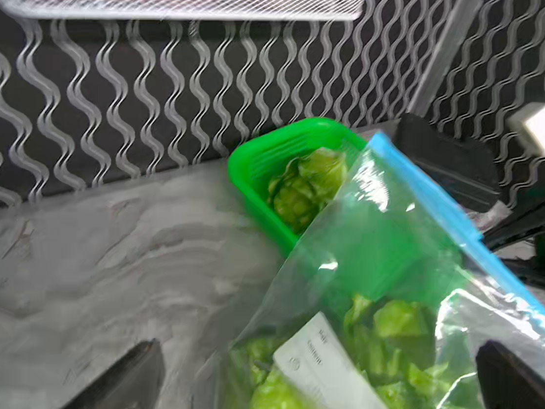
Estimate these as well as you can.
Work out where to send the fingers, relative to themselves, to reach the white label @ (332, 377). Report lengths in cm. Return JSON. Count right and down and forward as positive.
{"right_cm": 0.8, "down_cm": 15.0, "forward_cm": 9.5}
